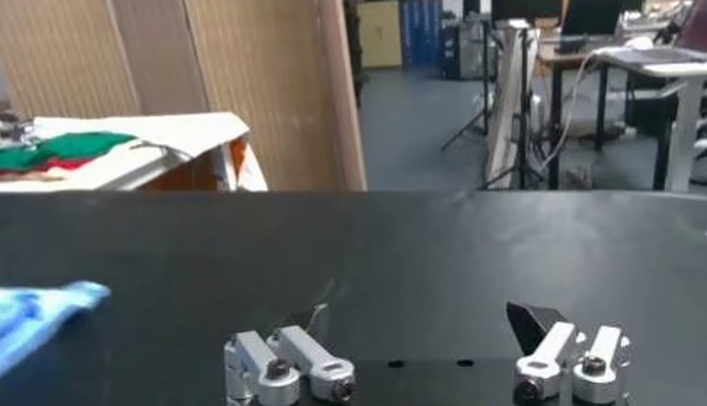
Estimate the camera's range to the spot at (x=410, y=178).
3.11 meters.

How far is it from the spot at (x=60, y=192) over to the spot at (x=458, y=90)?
5.04 meters.

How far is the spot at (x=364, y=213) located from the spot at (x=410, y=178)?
2.55 meters.

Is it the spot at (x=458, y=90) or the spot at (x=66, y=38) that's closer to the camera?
The spot at (x=66, y=38).

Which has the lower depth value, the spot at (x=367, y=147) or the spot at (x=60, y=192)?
The spot at (x=60, y=192).

